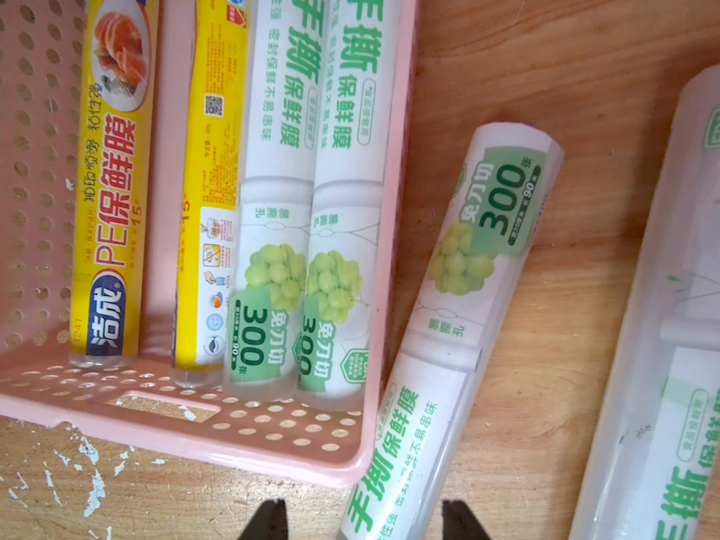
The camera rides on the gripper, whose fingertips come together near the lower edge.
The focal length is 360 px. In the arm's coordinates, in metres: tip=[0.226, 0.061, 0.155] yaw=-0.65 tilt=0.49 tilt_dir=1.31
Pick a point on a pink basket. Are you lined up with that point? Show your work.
Pink basket: at (9, 375)
Spot straight below the gripper: (412, 420)
Error right in the picture ≈ -0.250 m
Error up in the picture ≈ 0.015 m
Picture right, in the arm's axes = (cos(yaw), sin(yaw)) = (cos(-0.65), sin(-0.65)) = (0.796, -0.605)
Picture up, in the arm's axes = (-sin(yaw), cos(yaw)) = (0.605, 0.796)
Move = error right · picture right + error up · picture up = -0.250 · (0.796, -0.605) + 0.015 · (0.605, 0.796) = (-0.190, 0.163) m
New position = tip + move = (0.226, 0.061) + (-0.190, 0.163) = (0.036, 0.224) m
Length of the move = √((-0.190)² + 0.163²) = 0.250 m
Lined up (within 0.02 m)? 0.250 ≥ 0.02, so no
